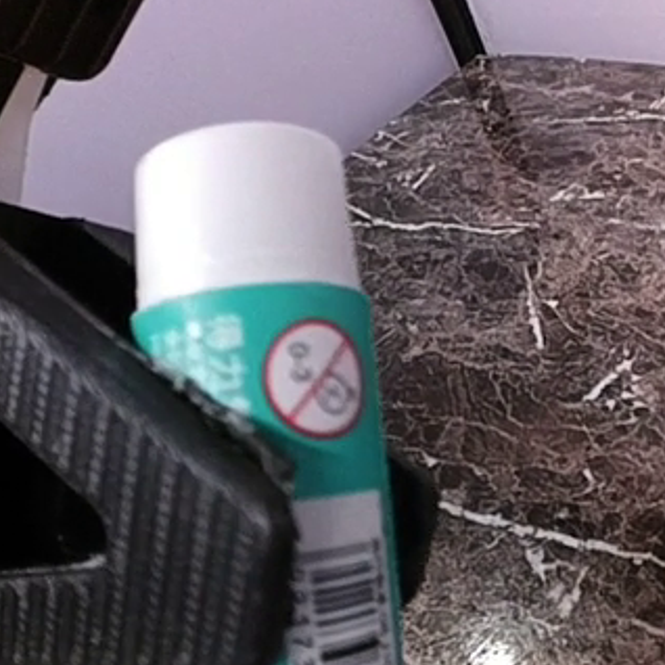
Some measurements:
The small white cap at column 241, row 203 has a width of 0.8 inches.
The distance between the lens and the small white cap at column 241, row 203 is 2.4 inches.
Between the glue stick at column 249, row 297 and the small white cap at column 241, row 203, the distance is 0.4 inches.
